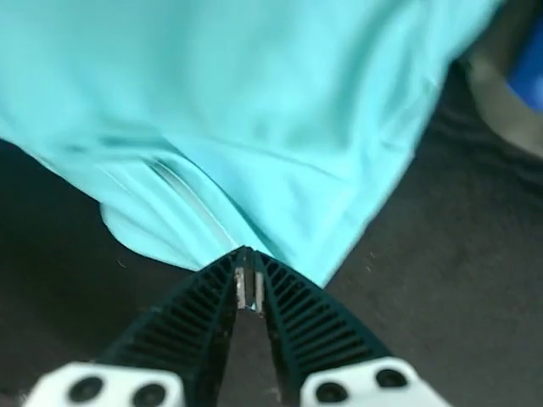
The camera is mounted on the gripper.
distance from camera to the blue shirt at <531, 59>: 0.124 m.
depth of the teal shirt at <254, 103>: 0.160 m.
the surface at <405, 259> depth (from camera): 0.202 m.
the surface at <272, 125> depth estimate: 0.162 m.
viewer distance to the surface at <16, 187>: 0.190 m.
